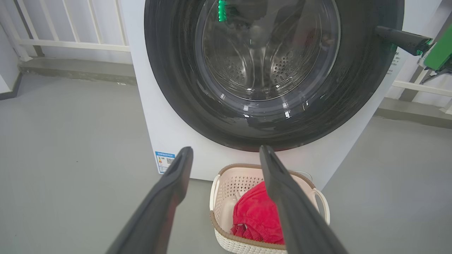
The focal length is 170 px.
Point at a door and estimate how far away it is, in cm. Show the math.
Pixel: (169, 70)
Edge pixels: (154, 75), (384, 75)
Apparent size = 384 − 154 = 230 px
Actual size ≈ 49.5 cm
Distance from the camera = focal length × actual size ÷ apparent size = 170 × 49.5 ÷ 230 = 36.6 cm
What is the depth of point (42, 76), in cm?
139.1
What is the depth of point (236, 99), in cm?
48.3
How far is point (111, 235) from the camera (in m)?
0.50
